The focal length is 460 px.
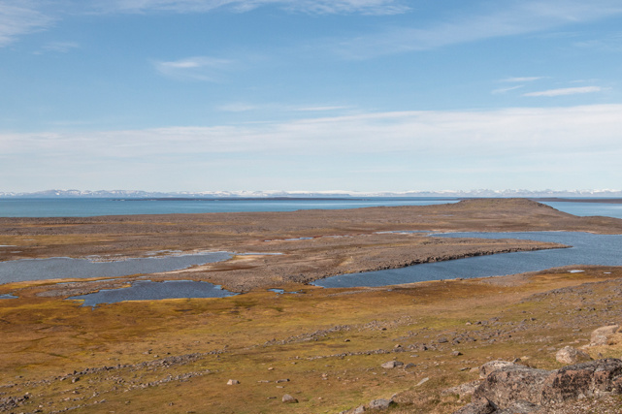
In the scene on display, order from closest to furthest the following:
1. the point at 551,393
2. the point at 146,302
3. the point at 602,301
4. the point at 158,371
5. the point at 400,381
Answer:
the point at 551,393, the point at 400,381, the point at 158,371, the point at 602,301, the point at 146,302

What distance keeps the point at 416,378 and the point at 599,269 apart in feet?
207

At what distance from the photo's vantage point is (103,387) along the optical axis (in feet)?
91.8

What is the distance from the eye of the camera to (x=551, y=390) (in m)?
13.9

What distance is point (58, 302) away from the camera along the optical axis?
55937mm

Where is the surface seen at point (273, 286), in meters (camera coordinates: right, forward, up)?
(-5.27, 65.36, -11.30)

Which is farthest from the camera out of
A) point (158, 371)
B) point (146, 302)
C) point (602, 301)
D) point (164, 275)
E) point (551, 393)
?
point (164, 275)

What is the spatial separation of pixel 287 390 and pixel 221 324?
20.6 metres

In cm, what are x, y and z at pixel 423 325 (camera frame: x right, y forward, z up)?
(994, 4015, -1048)

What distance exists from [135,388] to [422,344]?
19.1 metres

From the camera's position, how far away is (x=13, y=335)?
4202 centimetres

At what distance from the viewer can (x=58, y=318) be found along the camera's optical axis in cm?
4867

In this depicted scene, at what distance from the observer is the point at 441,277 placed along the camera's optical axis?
71.5 meters

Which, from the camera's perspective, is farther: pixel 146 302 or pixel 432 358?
pixel 146 302

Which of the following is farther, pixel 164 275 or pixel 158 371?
pixel 164 275

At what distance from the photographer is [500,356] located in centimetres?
2717

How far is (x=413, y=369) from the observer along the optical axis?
89.0 feet

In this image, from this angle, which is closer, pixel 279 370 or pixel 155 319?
pixel 279 370

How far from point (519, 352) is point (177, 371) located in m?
21.8

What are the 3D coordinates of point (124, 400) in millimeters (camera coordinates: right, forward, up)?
(-10127, 25527, -10616)

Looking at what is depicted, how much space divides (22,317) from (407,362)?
4109cm

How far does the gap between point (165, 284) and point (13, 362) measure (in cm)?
3322

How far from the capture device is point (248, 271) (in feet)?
246
